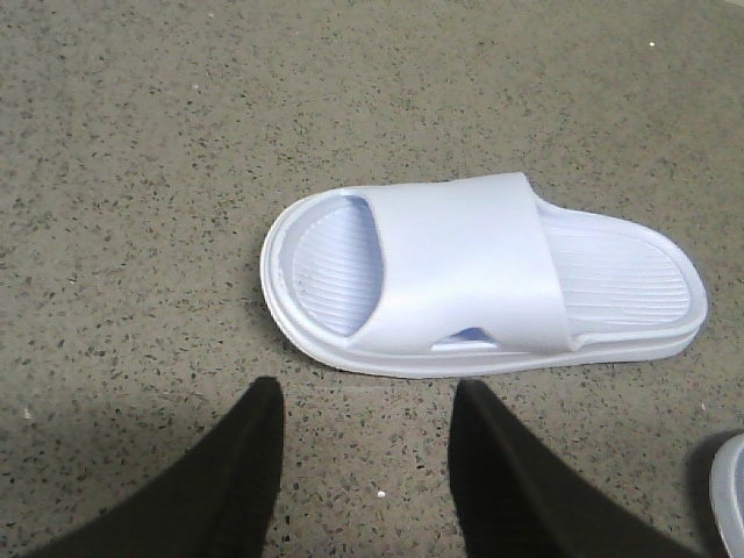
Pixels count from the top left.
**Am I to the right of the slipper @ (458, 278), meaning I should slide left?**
no

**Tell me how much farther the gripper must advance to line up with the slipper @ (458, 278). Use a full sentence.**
Looking down the gripper's axis, the fingertips are behind the slipper @ (458, 278) by 125 mm.

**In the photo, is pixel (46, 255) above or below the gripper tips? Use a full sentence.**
In the photo, pixel (46, 255) is above the gripper tips.

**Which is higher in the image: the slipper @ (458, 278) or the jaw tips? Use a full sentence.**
In the image, the slipper @ (458, 278) appears higher than the jaw tips.

